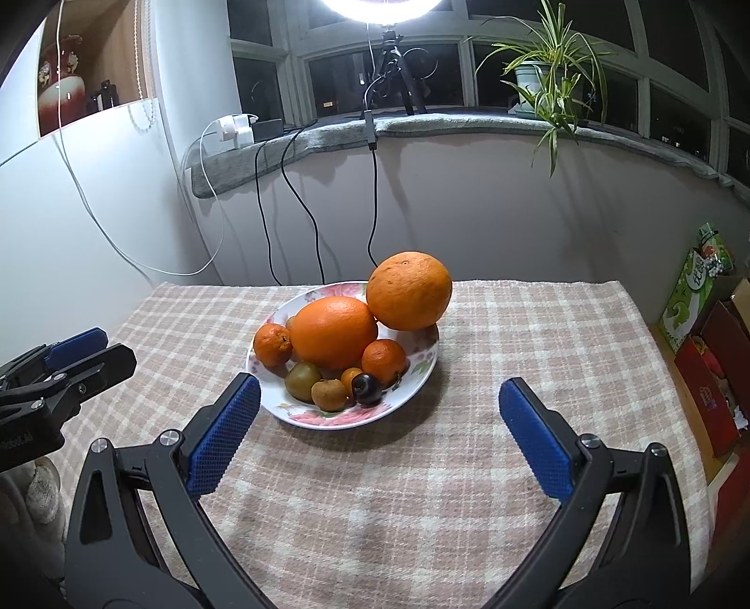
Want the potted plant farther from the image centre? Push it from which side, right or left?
left
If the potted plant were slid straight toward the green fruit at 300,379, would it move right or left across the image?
left
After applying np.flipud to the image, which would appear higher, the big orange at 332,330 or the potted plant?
the big orange
